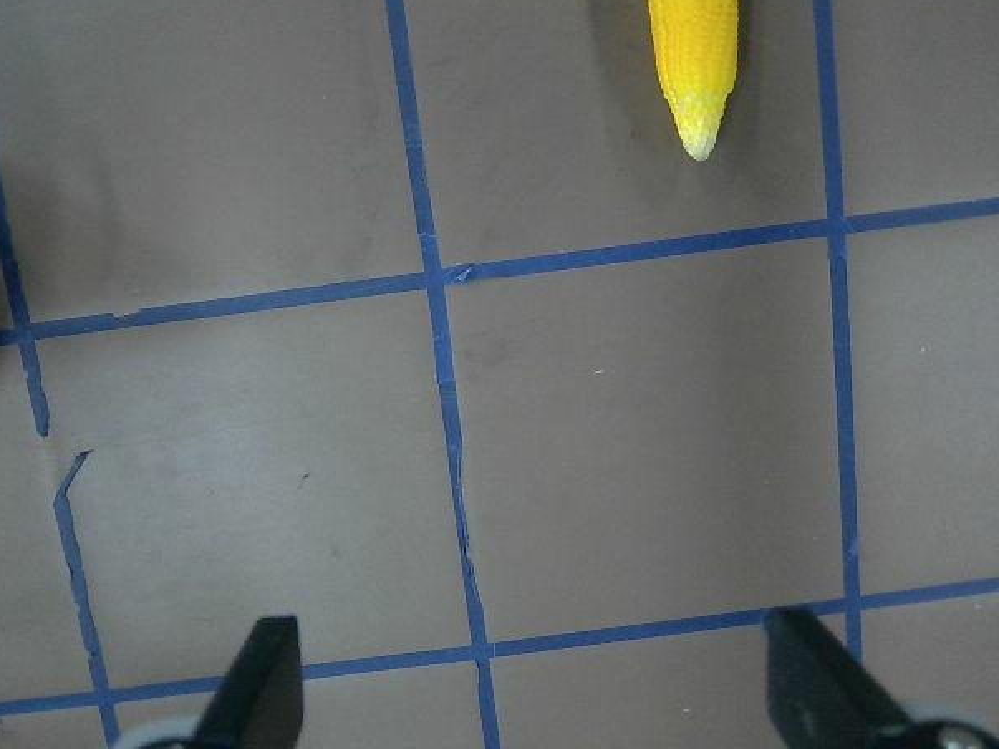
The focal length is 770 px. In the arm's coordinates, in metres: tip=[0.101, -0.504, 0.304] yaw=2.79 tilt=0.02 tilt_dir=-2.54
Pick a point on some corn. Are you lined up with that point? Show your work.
Corn: at (696, 37)
Going straight down, the gripper lands at: (490, 406)
Gap right in the picture ~ 0.108 m
Gap up in the picture ~ 0.195 m
Picture right, in the arm's axes = (cos(yaw), sin(yaw)) = (cos(2.79), sin(2.79)) = (-0.939, 0.344)
Picture up, in the arm's axes = (-sin(yaw), cos(yaw)) = (-0.344, -0.939)
Move = gap right * picture right + gap up * picture up = 0.108 * (-0.939, 0.344) + 0.195 * (-0.344, -0.939) = (-0.168, -0.146) m
Target = tip + move = (0.101, -0.504) + (-0.168, -0.146) = (-0.067, -0.650) m
Distance to move = sqrt((-0.168)**2 + (-0.146)**2) = 0.223 m
Lined up (within 0.02 m)? 0.223 >= 0.02, so no
